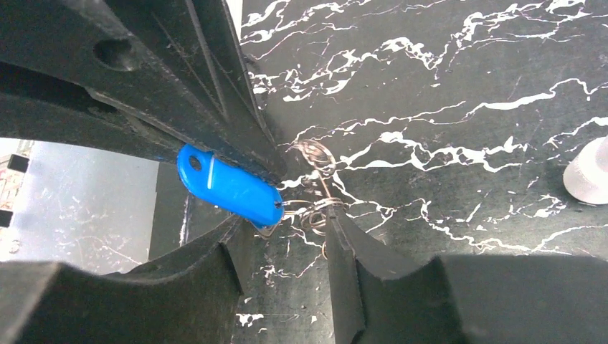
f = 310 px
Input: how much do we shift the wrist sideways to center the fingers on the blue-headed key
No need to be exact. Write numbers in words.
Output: Two centimetres left
